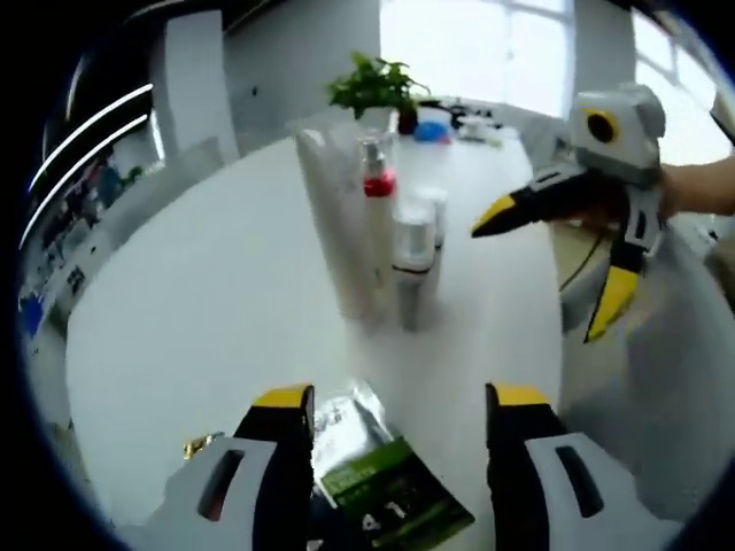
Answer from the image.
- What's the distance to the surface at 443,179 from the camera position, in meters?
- 0.496 m
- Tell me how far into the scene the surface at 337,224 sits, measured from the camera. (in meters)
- 0.137 m
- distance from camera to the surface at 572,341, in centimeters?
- 20.6 cm
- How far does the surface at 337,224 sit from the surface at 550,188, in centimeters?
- 17.3 cm
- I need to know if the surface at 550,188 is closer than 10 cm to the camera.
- no
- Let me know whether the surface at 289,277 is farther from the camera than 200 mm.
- yes
